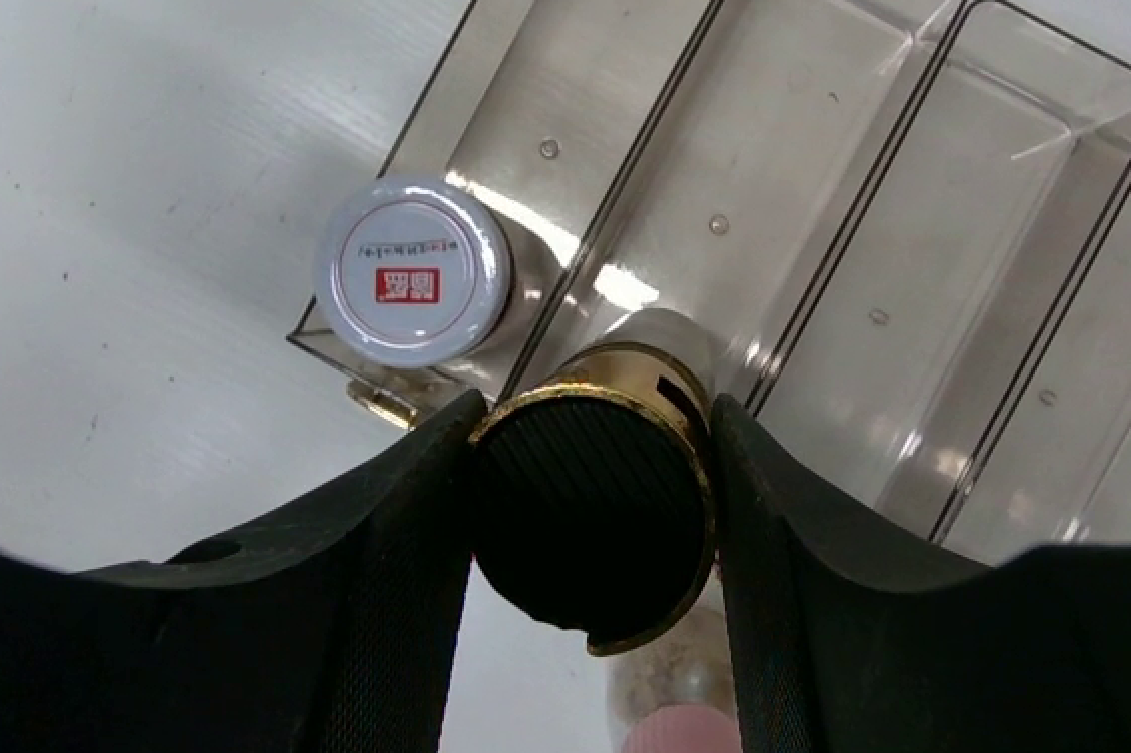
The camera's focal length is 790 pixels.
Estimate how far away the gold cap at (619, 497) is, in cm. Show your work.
True size ≈ 3.7 cm
Edge pixels: (472, 508), (712, 491)
Apparent size = sqrt((712 - 472)^2 + (508 - 491)^2) = 241 px
Distance = focal length * true size / apparent size = 790 * 3.7 / 241 = 12.1 cm
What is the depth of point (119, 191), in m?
0.35
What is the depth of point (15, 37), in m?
0.35
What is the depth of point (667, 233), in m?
0.34
